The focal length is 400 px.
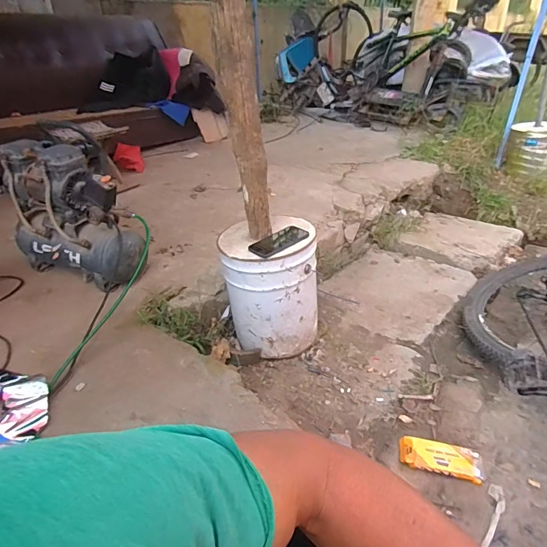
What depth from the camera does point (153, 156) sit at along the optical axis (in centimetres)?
258.6

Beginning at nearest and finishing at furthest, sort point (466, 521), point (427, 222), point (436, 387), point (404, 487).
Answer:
1. point (404, 487)
2. point (466, 521)
3. point (436, 387)
4. point (427, 222)

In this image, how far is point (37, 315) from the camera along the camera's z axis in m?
1.227

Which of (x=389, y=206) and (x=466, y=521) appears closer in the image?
(x=466, y=521)

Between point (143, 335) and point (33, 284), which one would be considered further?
point (33, 284)

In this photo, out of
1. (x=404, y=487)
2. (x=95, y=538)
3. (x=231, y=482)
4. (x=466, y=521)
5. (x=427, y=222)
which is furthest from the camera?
(x=427, y=222)

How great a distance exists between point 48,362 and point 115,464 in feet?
3.265

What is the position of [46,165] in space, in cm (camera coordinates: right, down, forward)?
(-65.2, -31.2, 115.7)

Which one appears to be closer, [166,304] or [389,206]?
[166,304]

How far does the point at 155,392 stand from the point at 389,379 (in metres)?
0.663

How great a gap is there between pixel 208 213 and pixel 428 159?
4.899 feet

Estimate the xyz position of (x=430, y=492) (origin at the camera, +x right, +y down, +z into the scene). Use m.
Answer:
(0.354, 0.496, 0.910)

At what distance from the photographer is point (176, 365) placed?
1.094 m

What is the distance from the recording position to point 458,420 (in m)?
1.064

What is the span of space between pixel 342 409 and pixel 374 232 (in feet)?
3.806

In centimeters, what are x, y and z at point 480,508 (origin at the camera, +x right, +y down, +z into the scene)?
(44.9, 51.0, 87.4)

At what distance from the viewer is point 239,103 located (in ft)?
3.176

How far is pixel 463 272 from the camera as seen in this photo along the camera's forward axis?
66.99 inches

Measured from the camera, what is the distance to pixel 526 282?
5.027ft

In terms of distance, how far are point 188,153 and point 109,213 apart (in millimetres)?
1609

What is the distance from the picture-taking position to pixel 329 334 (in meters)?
1.364

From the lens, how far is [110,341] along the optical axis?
1.127 meters

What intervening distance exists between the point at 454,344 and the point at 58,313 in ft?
4.143
